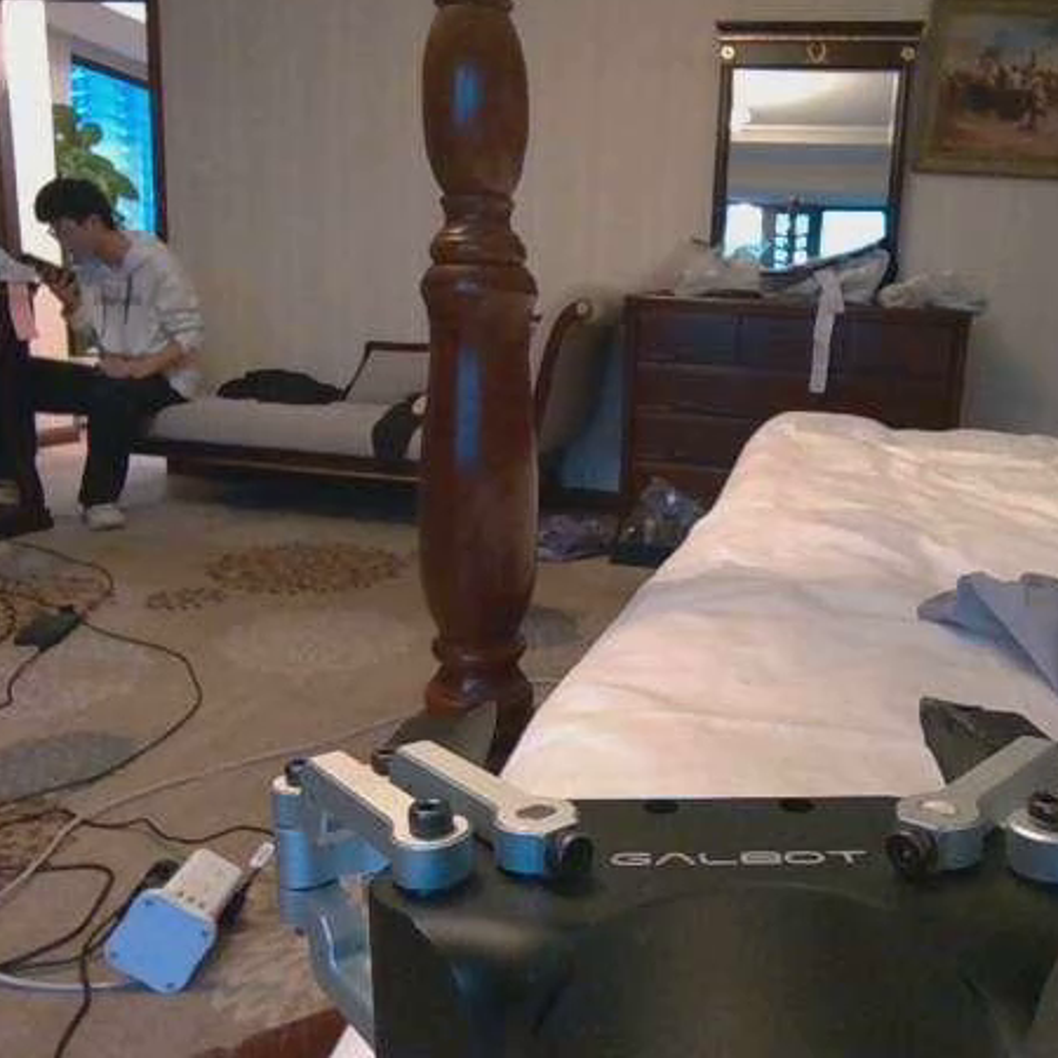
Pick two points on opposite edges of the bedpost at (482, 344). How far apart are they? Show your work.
Real span ≈ 7.4 cm
Edge pixels: (431, 344), (527, 344)
Span in the image = 527 − 431 = 96 px
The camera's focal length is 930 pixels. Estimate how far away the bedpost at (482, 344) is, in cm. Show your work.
Depth = focal length × real span / span in the image = 930 × 7.4 / 96 = 71.7 cm
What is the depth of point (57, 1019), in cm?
102.9
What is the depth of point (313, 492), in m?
3.828
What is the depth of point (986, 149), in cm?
338.4
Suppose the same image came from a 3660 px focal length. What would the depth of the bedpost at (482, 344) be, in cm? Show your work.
Depth = focal length × real span / span in the image = 3660 × 7.4 / 96 = 282.1 cm
